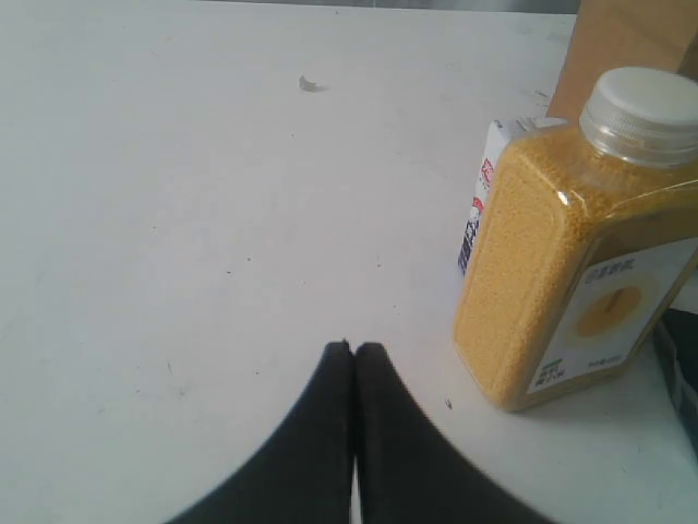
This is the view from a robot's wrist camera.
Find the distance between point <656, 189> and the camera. 18.6 cm.
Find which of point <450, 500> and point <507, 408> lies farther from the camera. It's point <507, 408>.
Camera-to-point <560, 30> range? Around 64.1 cm.
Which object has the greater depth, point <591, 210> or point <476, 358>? Point <476, 358>.
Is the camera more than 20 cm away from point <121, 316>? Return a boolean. True
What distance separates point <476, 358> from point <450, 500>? roughly 20.9 cm
